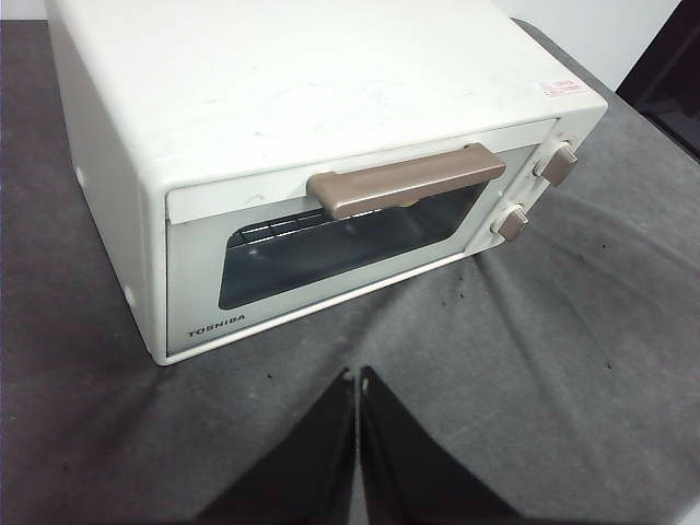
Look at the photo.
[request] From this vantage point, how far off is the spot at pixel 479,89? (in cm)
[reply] 35.0cm
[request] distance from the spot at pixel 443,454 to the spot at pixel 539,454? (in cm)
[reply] 39.4cm
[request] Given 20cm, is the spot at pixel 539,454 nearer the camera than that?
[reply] Nope
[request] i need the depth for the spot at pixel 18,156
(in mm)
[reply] 465mm
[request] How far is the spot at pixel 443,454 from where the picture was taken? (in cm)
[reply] 7.8cm
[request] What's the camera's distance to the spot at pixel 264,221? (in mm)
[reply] 282mm
